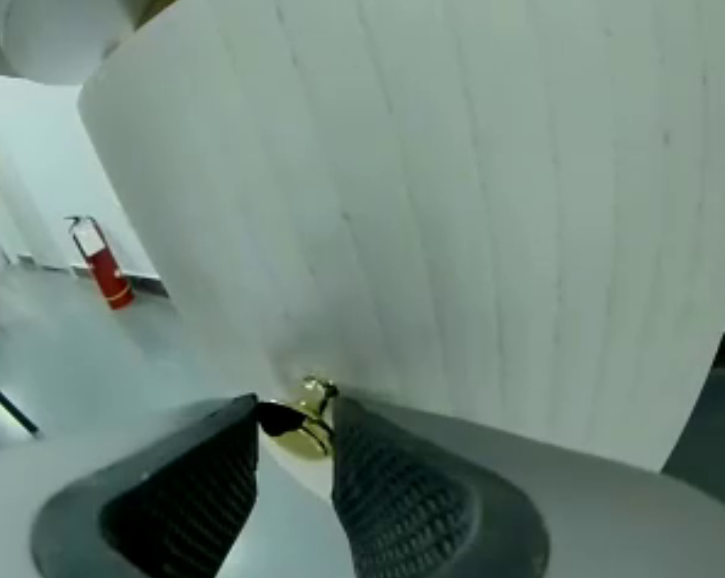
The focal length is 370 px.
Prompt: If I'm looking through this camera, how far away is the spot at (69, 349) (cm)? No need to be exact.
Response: Approx. 132 cm.

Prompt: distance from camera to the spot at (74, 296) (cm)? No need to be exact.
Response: Approx. 180 cm.

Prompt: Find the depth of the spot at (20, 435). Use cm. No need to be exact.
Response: Approx. 89 cm.

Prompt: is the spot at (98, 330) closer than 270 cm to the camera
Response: Yes.

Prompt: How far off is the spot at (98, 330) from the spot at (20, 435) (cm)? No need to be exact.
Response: Approx. 61 cm.

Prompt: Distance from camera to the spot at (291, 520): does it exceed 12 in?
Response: Yes.

